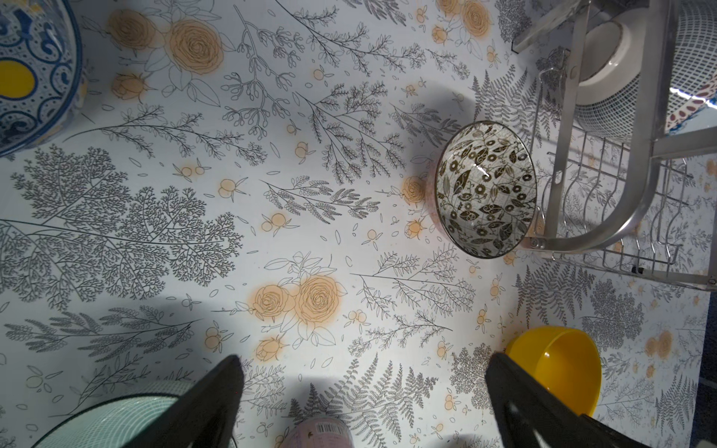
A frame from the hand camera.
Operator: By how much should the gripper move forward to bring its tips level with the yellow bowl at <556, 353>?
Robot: 14.7 cm.
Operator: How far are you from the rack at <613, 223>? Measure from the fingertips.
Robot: 20.6 cm.
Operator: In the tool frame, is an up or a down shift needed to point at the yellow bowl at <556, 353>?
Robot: Down.
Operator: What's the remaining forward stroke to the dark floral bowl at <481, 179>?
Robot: 20.6 cm.
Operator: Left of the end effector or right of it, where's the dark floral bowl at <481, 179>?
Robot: Right.
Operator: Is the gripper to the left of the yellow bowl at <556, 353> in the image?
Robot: Yes.
